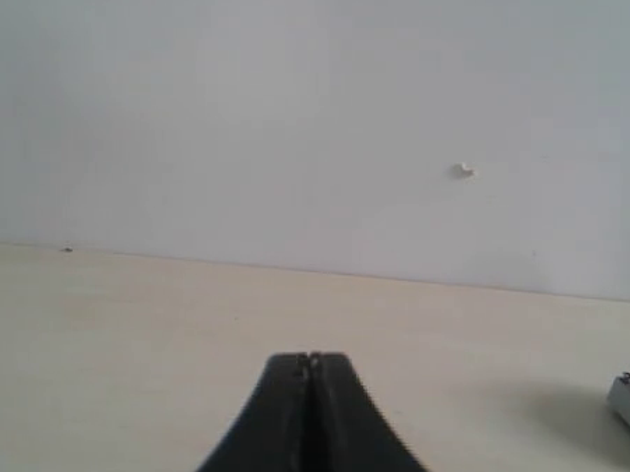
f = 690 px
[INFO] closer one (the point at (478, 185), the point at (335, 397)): point at (335, 397)
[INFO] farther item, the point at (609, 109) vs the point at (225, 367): point at (609, 109)
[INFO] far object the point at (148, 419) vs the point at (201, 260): point at (201, 260)
